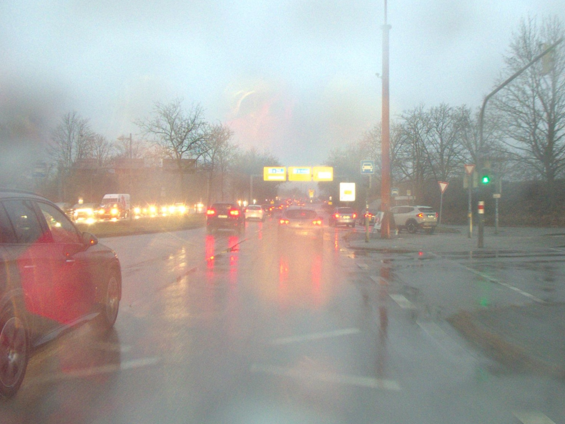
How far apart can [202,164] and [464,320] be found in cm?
6342

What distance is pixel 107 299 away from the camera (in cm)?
721

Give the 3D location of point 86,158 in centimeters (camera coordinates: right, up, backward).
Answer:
(-831, 215, -2643)

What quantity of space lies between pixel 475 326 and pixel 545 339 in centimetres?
104

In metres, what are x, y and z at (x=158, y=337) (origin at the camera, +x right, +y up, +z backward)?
(-1.44, -1.39, -7.25)

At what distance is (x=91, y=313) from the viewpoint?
6.81m

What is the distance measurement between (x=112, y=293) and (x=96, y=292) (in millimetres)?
209

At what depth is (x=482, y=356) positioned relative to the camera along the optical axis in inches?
272

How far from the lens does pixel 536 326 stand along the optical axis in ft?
25.6

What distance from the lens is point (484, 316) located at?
27.4 ft

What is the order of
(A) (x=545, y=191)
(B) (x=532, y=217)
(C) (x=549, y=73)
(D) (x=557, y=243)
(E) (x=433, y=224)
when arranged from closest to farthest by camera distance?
1. (D) (x=557, y=243)
2. (C) (x=549, y=73)
3. (E) (x=433, y=224)
4. (B) (x=532, y=217)
5. (A) (x=545, y=191)

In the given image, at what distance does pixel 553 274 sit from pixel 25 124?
23.6 meters

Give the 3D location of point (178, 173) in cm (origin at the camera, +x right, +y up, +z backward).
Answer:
(-1009, 357, -6059)

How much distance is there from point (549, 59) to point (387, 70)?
43.0 ft

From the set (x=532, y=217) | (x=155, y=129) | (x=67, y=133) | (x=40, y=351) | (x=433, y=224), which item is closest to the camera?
(x=40, y=351)

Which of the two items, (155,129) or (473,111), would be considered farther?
(155,129)

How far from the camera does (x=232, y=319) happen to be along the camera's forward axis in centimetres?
865

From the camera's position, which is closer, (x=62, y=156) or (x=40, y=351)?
(x=40, y=351)

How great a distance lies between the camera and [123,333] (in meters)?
7.11

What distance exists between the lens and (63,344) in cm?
617

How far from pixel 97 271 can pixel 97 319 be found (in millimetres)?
525

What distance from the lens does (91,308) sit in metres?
6.87

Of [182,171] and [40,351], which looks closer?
[40,351]
